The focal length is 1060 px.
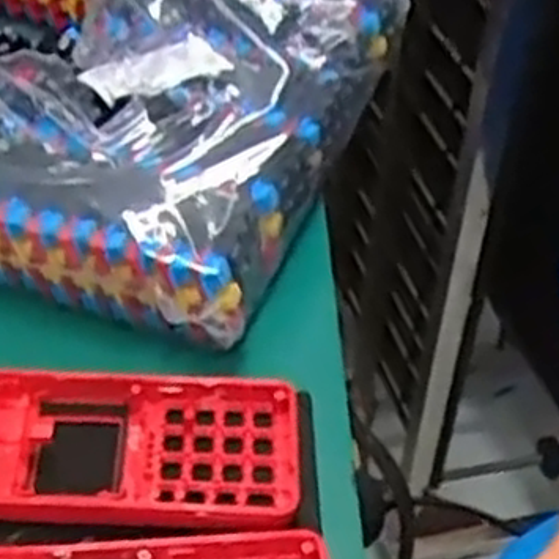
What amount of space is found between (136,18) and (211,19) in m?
0.039

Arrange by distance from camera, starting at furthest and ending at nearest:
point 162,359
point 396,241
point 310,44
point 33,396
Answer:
1. point 396,241
2. point 310,44
3. point 162,359
4. point 33,396

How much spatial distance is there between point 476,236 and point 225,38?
0.371 meters

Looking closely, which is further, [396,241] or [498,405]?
[498,405]

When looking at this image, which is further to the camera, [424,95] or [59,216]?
[424,95]

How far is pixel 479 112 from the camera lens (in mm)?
796

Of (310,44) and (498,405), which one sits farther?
(498,405)

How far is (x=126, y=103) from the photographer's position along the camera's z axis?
0.480 metres

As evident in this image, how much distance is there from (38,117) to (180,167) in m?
0.069

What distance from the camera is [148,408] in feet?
1.297

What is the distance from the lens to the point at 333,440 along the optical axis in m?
0.405

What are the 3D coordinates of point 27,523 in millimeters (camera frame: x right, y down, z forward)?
(-88, 85, 358)

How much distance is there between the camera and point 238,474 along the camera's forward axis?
0.381 m

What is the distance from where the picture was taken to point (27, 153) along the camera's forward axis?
1.521 feet

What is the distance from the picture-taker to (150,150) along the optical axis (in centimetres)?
46.3

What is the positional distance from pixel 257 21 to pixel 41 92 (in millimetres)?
135

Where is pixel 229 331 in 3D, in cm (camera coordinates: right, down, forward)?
(-2.0, 2.1, 41.9)

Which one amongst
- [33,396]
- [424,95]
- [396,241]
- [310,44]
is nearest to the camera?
[33,396]

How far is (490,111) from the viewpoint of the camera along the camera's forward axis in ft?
2.560

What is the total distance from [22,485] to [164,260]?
0.105m

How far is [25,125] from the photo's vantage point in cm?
47.4

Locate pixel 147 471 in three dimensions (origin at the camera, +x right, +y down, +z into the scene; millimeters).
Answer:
(-47, 69, 374)

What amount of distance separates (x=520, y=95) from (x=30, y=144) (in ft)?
1.328
